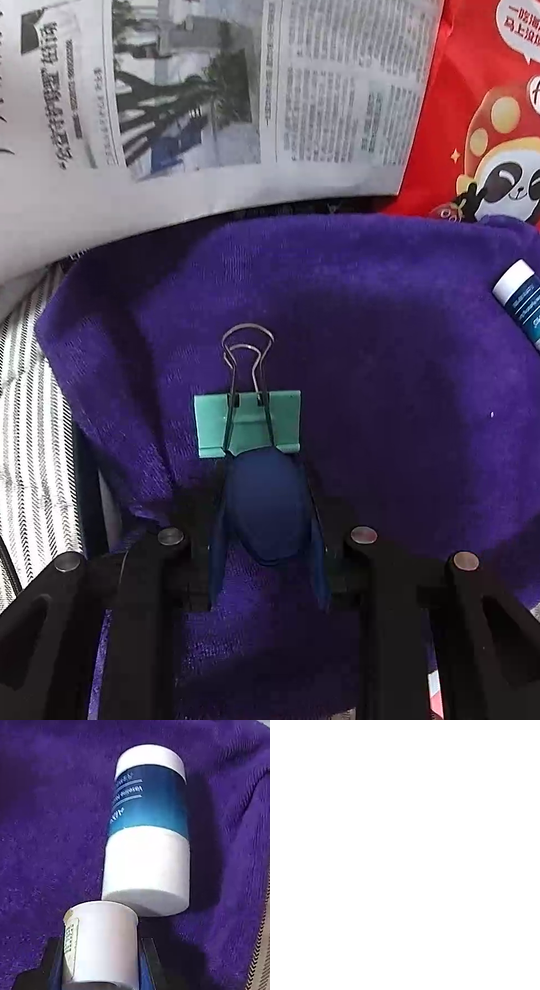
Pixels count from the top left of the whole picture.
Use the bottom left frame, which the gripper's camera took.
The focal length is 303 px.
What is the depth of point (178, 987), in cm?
8.3
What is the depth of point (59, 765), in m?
0.174
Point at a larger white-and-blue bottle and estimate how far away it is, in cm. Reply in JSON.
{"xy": [149, 830], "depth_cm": 11.3}
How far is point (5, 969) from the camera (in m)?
0.127
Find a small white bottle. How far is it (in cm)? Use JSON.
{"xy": [102, 954], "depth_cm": 9.6}
